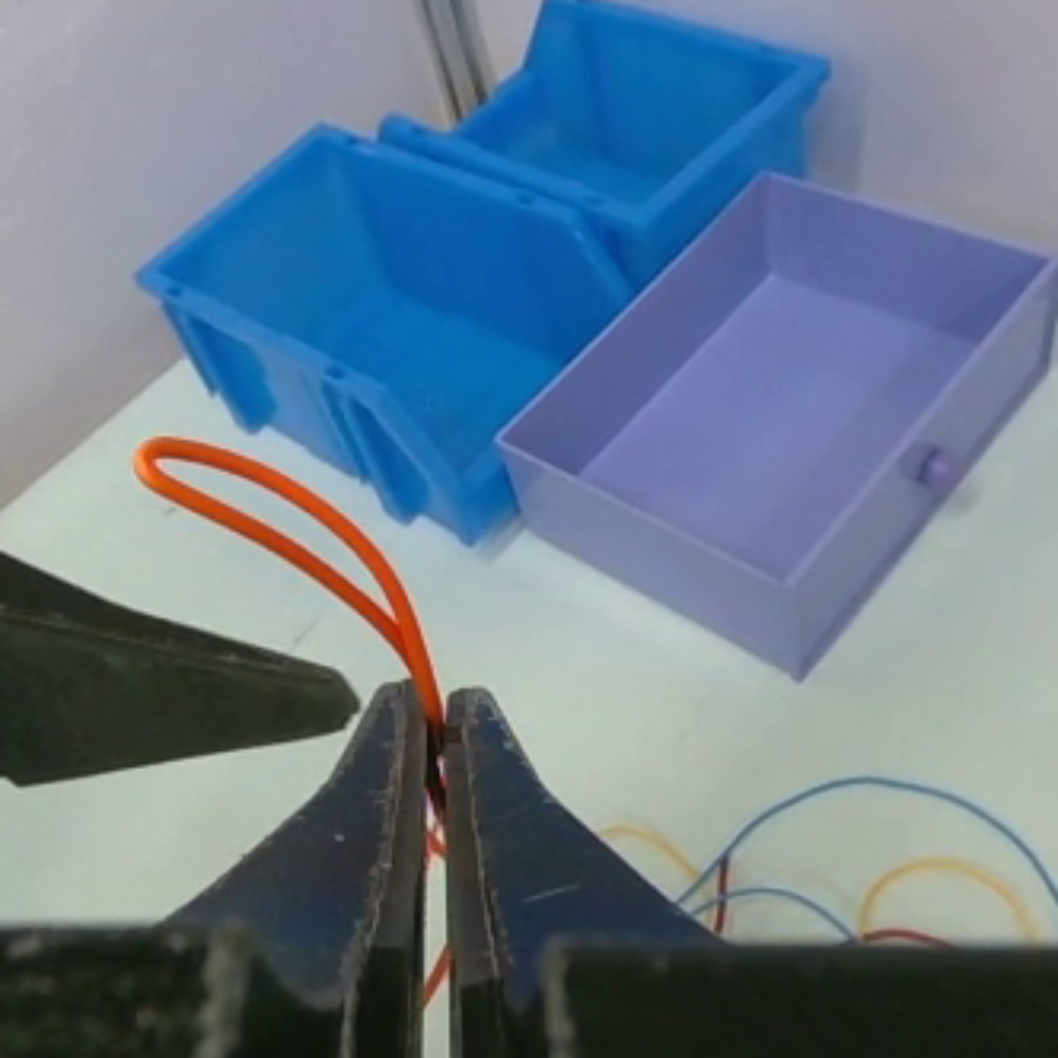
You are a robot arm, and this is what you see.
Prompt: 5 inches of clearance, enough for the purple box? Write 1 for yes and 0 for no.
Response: 0

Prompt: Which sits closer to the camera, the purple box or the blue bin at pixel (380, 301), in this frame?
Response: purple box

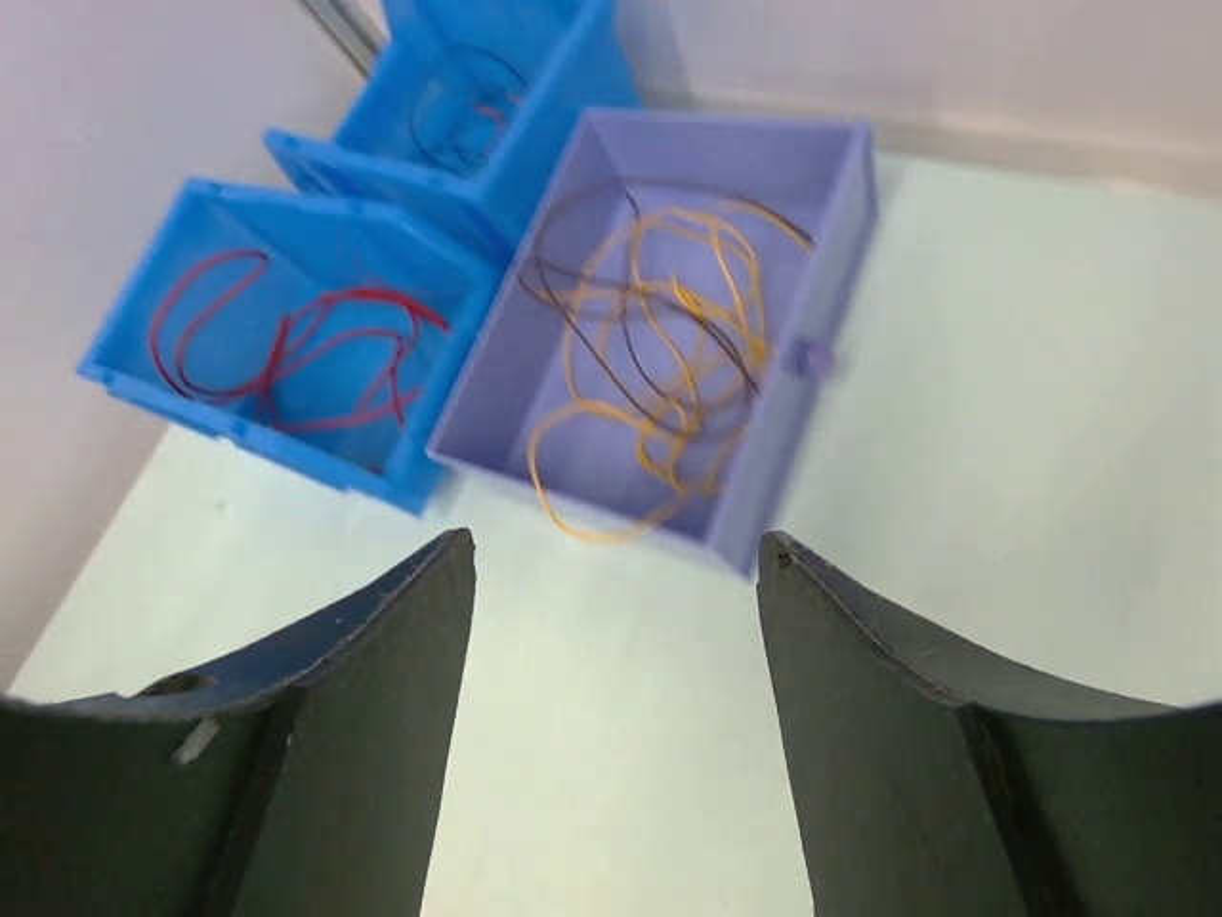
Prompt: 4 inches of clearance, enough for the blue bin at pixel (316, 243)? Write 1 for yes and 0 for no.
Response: 0

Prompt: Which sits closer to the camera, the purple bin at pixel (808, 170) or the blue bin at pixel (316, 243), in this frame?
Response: purple bin

